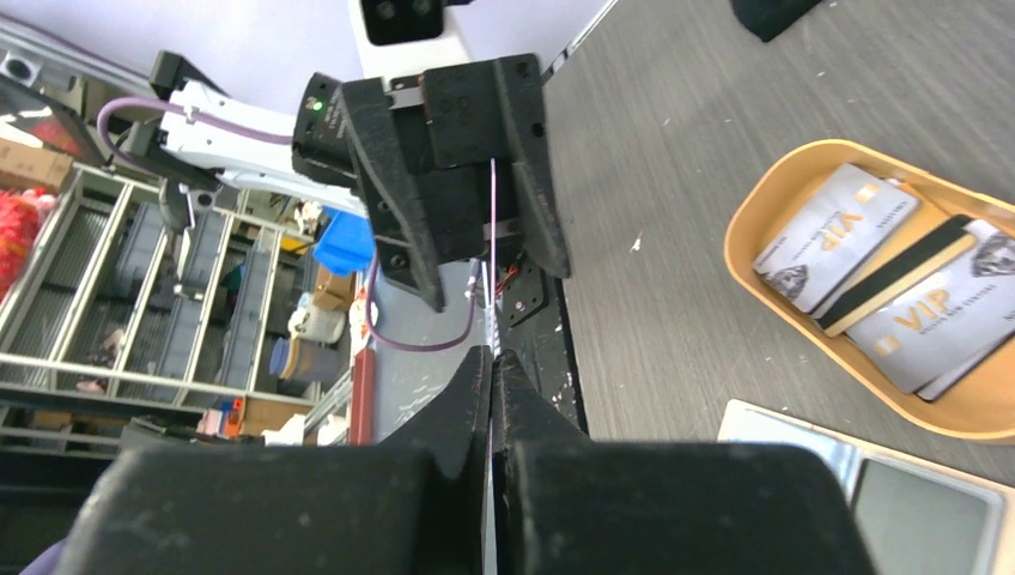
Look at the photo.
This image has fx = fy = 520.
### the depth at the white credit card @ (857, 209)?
The depth is 308mm.

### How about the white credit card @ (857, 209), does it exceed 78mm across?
No

